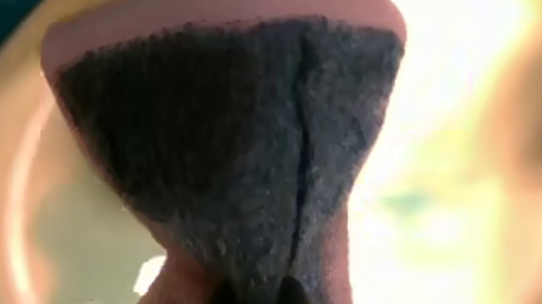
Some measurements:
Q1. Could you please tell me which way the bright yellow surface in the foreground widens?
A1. It's dark grey, not yellow; it widens upwards.

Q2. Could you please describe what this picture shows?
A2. A close-up of a flared object with a fuzzy dark grey face and a pinkish edge, narrowing towards the bottom, against a blurry, brightly lit background.

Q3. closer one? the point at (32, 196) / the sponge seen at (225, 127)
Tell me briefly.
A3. The sponge seen at (225, 127), by the look of it.

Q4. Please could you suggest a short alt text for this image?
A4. Flared grey and pink object, close up

